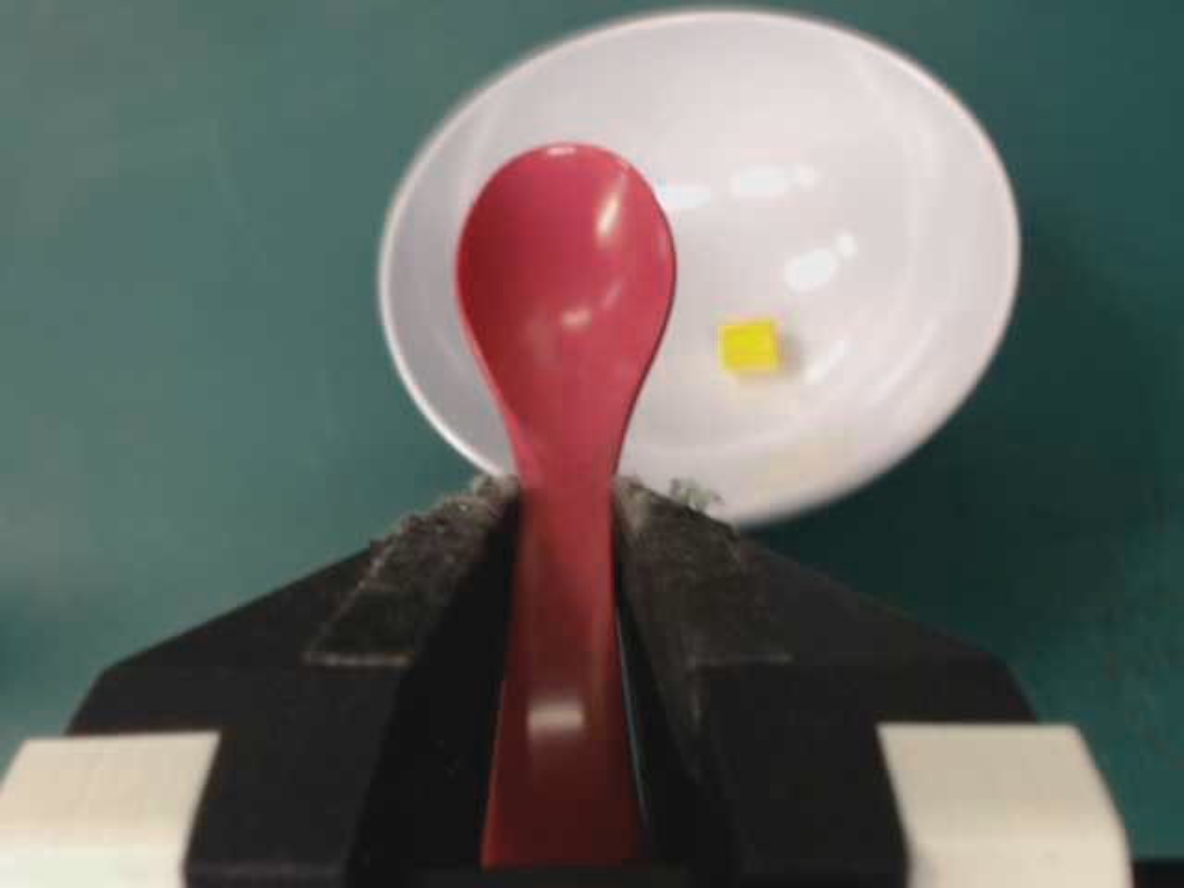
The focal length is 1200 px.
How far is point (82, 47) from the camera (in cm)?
46.5
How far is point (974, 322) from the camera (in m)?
0.28
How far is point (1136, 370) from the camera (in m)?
0.34
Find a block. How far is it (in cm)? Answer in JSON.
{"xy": [746, 343], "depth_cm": 33.8}
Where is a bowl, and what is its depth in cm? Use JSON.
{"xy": [887, 222], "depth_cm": 33.2}
